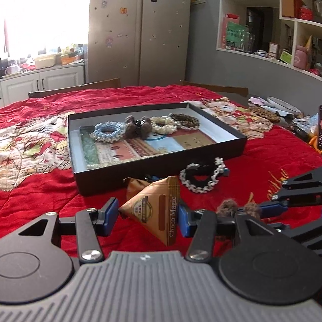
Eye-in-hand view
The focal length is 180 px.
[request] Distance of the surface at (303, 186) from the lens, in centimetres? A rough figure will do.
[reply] It's 17 cm away.
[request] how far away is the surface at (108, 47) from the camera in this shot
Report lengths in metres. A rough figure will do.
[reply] I'd estimate 1.23 m.
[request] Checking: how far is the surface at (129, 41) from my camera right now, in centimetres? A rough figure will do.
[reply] The depth is 127 cm.
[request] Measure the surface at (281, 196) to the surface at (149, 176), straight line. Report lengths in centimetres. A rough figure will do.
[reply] Close to 18 cm.
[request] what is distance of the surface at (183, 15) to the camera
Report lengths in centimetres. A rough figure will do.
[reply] The surface at (183, 15) sits about 130 cm away.
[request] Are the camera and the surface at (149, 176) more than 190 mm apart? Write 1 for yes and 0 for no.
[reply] 1
